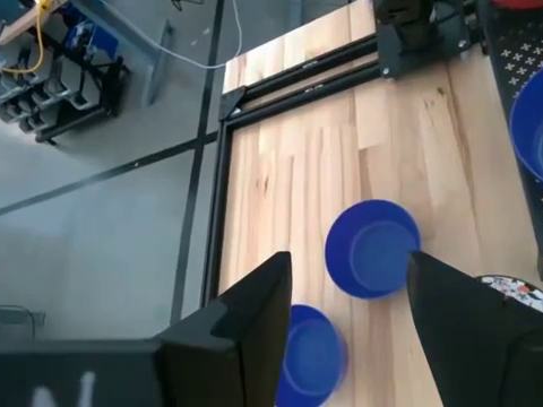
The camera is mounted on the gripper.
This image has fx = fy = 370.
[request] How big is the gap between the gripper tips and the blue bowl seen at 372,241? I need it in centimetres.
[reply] It's 37.3 centimetres.
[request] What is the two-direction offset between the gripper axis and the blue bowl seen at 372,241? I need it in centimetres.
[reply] Move the gripper 5.9 centimetres to the right and 14.9 centimetres down.
